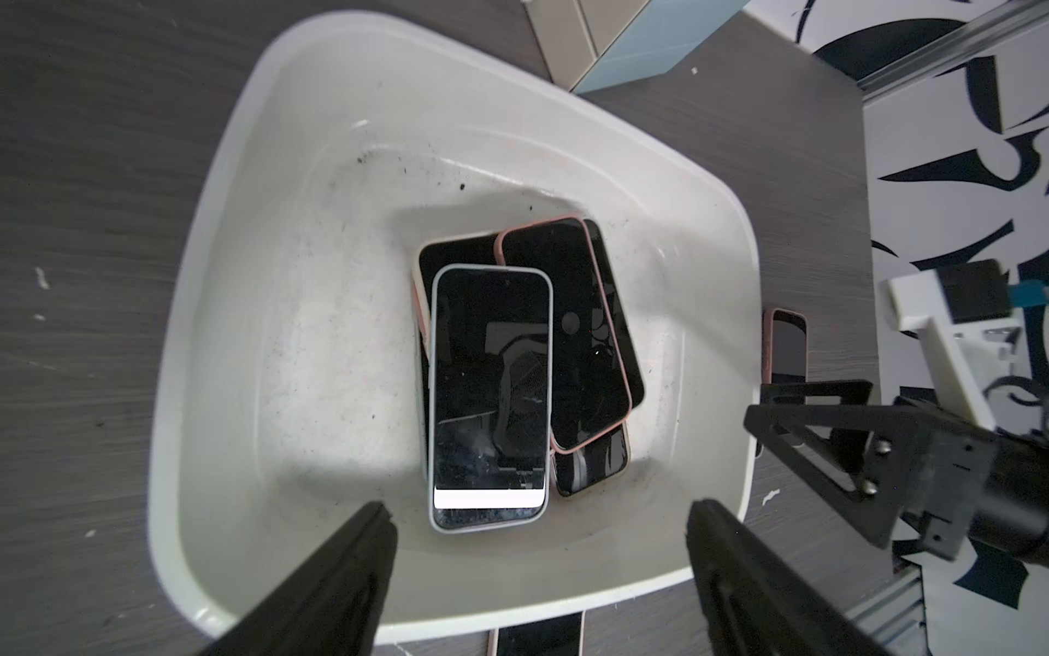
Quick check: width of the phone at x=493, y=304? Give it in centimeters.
Approximately 7.3 centimetres.
